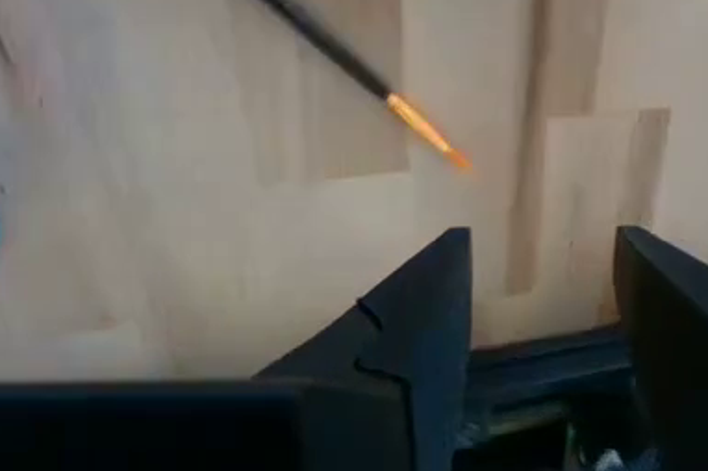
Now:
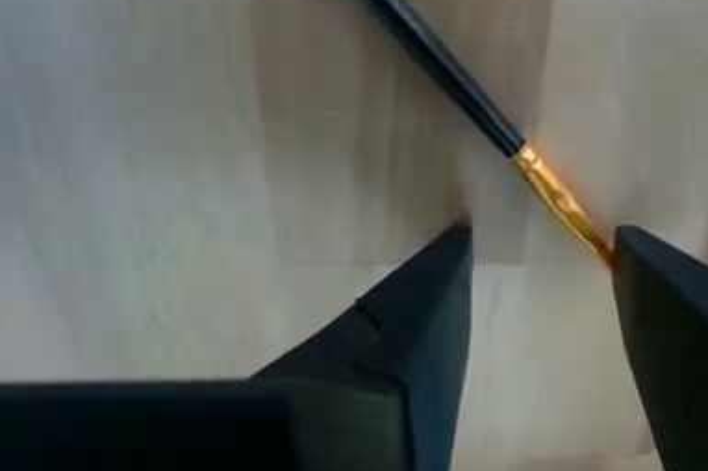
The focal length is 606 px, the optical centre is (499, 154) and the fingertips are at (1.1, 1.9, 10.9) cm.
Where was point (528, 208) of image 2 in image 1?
[407, 136]
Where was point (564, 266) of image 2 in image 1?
[434, 169]
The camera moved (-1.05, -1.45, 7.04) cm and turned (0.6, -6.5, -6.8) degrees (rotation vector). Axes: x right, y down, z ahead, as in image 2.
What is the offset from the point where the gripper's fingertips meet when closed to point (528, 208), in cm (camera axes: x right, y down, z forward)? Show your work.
Match in image 1: (407, 136)
Lens distortion: small
Without the rotation = (407, 136) rotated by (-0.6, 6.5, 6.8) degrees = (479, 136)
Disparity in y = 136 - 208 = -72 px
Pixels from centre = 136 - 154 = -18 px
Depth = (focal length * move down - pixels from centre * move ahead) / disparity = (606 * (-1.45) - (-18) * 7.04) / (-72) = (-878.7 - (-126.72)) / (-72) = -751.98 / (-72) = 10.4 cm
Right of the camera = (x - centre x) * depth / focal length = (528 - 499) * 10.4 / 606 = 0.5 cm
Down from the camera = (y - centre y) * depth / focal length = (208 - 154) * 10.4 / 606 = 0.9 cm
Offset = (right, down, depth) - fingertips = (0.5, 0.9, 10.4) - (1.1, 1.9, 10.9) = (-0.6, -1.0, -0.5) cm
Between the fingers? maybe
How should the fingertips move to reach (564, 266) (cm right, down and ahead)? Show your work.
Match in image 1: (434, 169)
Lens distortion: small
Without the rotation = (434, 169) rotated by (-0.6, 6.5, 6.8) degrees = (501, 172)
Disparity in y = 172 - 266 = -94 px
Pixels from centre = 172 - 154 = 18 px
Depth = (focal length * move down - pixels from centre * move ahead) / disparity = (606 * (-1.45) - 18 * 7.04) / (-94) = (-878.7 - 126.72) / (-94) = -1005.42 / (-94) = 10.7 cm
Right of the camera = (x - centre x) * depth / focal length = (564 - 499) * 10.7 / 606 = 1.1 cm
Down from the camera = (y - centre y) * depth / focal length = (266 - 154) * 10.7 / 606 = 2.0 cm
Offset = (right, down, depth) - fingertips = (1.1, 2.0, 10.7) - (1.1, 1.9, 10.9) = (0.0, 0.1, -0.2) cm
Between the fingers? yes
